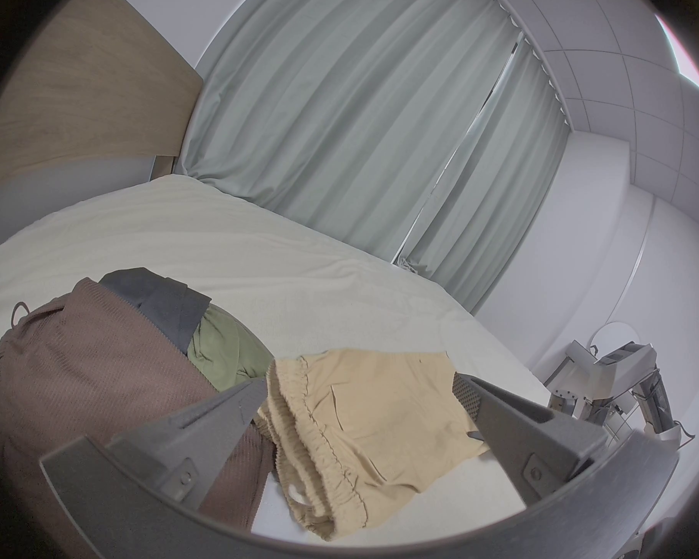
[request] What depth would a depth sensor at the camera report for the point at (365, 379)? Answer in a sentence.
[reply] It's 0.27 metres away.
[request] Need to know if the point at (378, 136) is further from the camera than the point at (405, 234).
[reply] No.
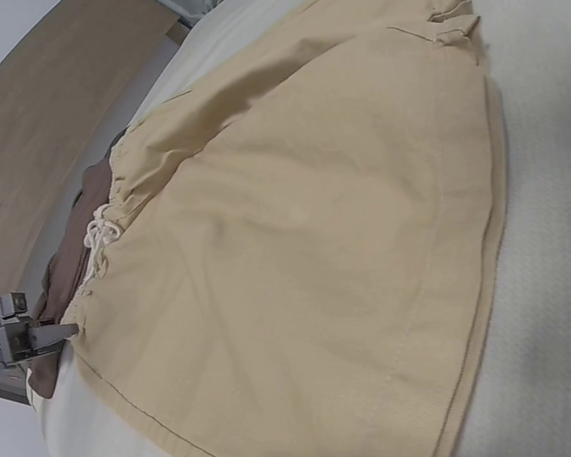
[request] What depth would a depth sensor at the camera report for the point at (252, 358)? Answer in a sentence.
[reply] It's 0.15 metres away.
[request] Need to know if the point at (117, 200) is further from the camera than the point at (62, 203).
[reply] No.
